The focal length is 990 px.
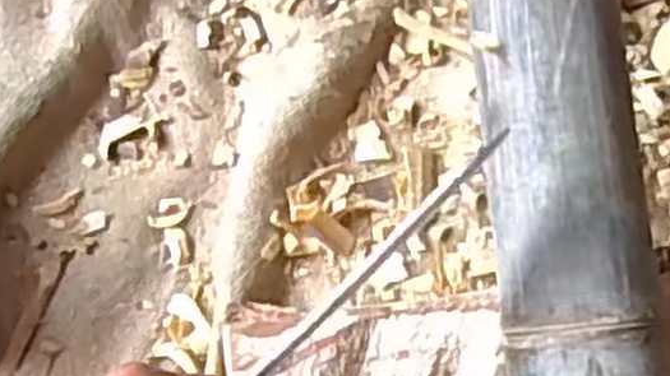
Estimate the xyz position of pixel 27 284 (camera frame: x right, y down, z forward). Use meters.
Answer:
(-0.168, 0.052, 0.545)

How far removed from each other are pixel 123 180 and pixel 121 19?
0.096 meters

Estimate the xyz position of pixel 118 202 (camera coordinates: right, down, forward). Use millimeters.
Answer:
(-122, 7, 556)

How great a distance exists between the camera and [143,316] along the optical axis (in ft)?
1.780

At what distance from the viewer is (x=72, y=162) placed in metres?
0.562

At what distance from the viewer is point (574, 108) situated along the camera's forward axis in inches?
17.49

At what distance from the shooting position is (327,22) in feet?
1.871

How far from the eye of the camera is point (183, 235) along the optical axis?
0.556 metres

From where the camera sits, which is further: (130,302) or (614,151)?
(130,302)

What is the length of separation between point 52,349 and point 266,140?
0.160 m

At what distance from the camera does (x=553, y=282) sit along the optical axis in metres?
0.437

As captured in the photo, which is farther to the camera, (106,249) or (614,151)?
(106,249)

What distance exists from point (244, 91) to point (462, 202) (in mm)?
142

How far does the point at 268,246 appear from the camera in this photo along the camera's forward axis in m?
0.544

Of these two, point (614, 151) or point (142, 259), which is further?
point (142, 259)

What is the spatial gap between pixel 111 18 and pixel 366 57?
0.152 meters

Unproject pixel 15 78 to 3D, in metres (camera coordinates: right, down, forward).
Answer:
(-0.180, -0.062, 0.552)

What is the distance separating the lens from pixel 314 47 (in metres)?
0.566

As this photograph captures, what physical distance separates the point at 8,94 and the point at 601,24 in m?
0.322

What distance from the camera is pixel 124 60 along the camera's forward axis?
57.6 cm

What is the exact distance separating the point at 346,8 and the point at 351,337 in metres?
0.198
